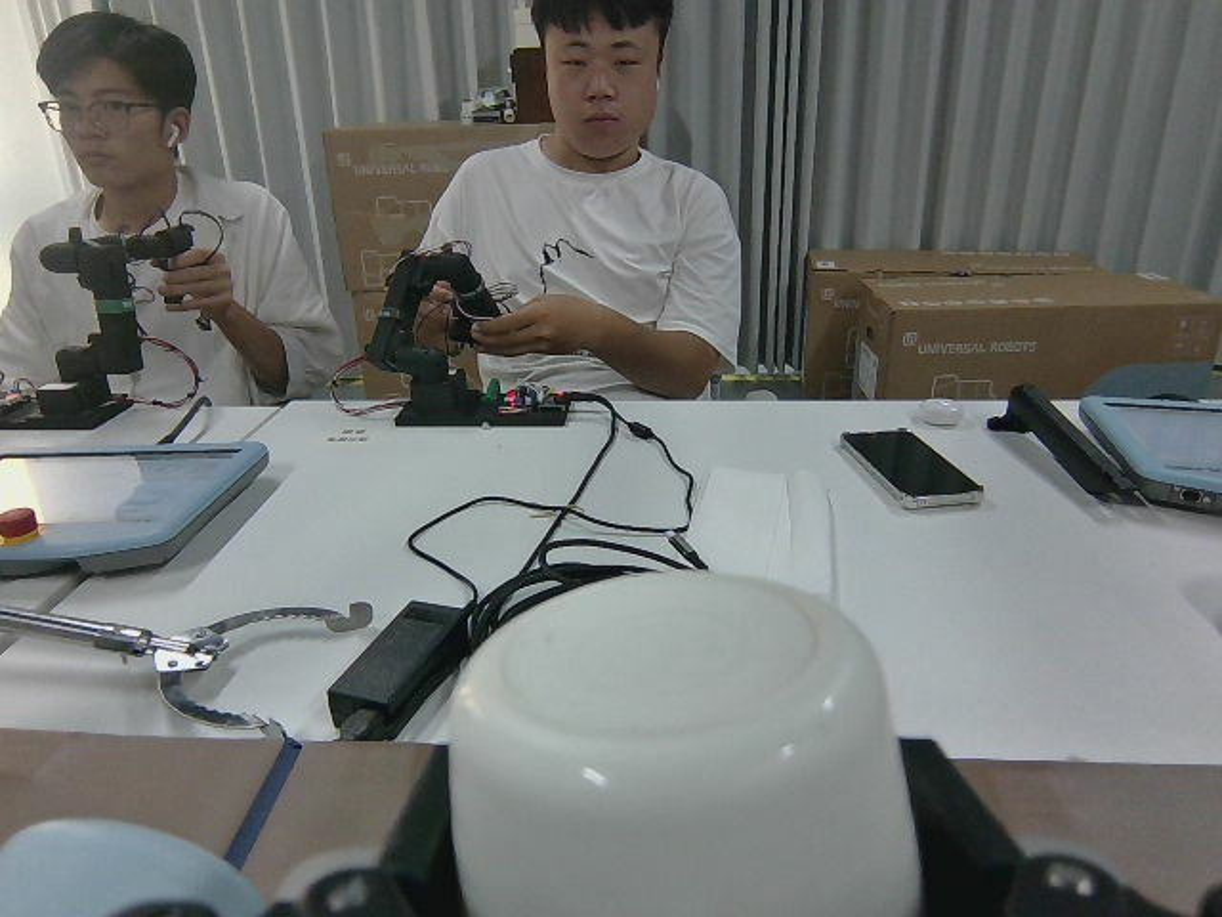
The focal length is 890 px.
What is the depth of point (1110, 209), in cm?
304.6
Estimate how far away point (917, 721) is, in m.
0.552
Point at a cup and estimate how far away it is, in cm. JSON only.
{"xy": [678, 767], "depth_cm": 10.7}
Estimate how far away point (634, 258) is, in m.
1.379
